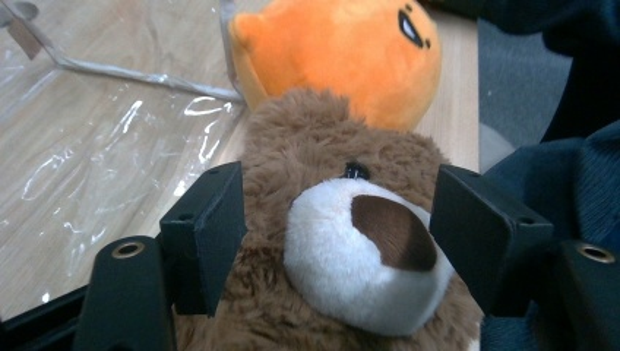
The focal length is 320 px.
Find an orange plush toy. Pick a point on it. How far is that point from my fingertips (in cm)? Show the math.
Where the fingertips would meet: pixel (337, 197), depth ≈ 11.4 cm
Orange plush toy: pixel (354, 47), depth ≈ 18.7 cm
Ahead = object depth − fingertip depth = 18.7 − 11.4 = 7.3 cm
Right of the fingertips ≈ 1.7 cm
Down from the fingertips ≈ -8.3 cm
Distance = √(ahead² + right² + down²) = √(7.3² + 1.7² + (-8.3)²) = 11.2 cm
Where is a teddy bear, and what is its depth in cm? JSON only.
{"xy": [332, 167], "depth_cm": 13.3}
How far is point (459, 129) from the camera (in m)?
0.29
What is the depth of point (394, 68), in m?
0.19
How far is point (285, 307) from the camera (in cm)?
11.2
